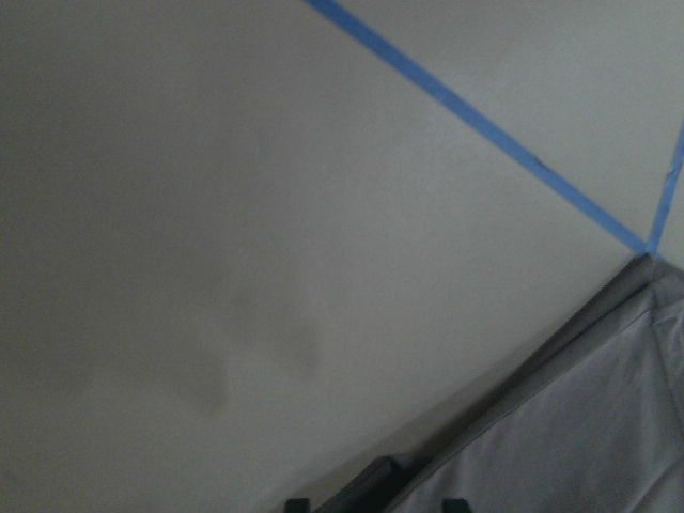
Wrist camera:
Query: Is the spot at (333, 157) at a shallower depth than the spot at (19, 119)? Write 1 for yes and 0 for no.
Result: 0
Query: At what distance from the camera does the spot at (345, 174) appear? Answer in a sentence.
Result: The spot at (345, 174) appears at a camera distance of 225 millimetres.
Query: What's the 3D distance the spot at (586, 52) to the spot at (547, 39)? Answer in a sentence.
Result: In the real scene, the spot at (586, 52) and the spot at (547, 39) are separated by 30 millimetres, point to point.
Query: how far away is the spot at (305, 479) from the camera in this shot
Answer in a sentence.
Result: In camera coordinates, the spot at (305, 479) has a depth of 213 millimetres.
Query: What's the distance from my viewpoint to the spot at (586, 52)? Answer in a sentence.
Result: The range from the camera to the spot at (586, 52) is 287 millimetres.
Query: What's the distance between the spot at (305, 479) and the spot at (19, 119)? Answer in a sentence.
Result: Between the spot at (305, 479) and the spot at (19, 119), the distance is 179 millimetres.
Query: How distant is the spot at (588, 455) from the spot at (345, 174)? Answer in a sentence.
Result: Taking depth into account, the spot at (345, 174) and the spot at (588, 455) are 204 millimetres apart.
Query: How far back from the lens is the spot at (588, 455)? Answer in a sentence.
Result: The camera is separated from the spot at (588, 455) by 273 millimetres.
